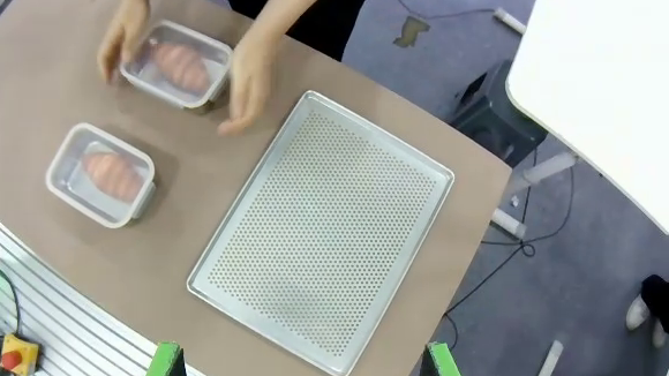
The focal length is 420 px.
Range to the tray at (x=323, y=230)? Answer: 69.2 cm
Does the width of the tray at (x=323, y=230) exceed 64 cm? Return a boolean. Answer: False
Estimate the distance between the camera and the containers at (x=102, y=174). Answer: 65.1 cm
